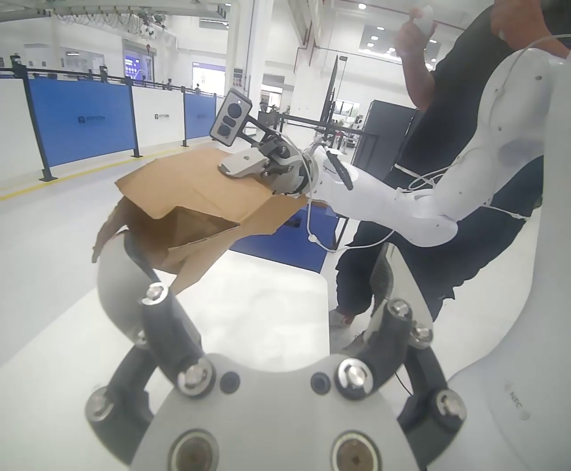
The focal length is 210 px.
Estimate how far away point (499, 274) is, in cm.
224.1
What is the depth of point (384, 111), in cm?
363.1
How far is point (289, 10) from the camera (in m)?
5.54
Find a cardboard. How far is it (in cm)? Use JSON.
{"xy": [185, 213], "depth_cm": 14.0}
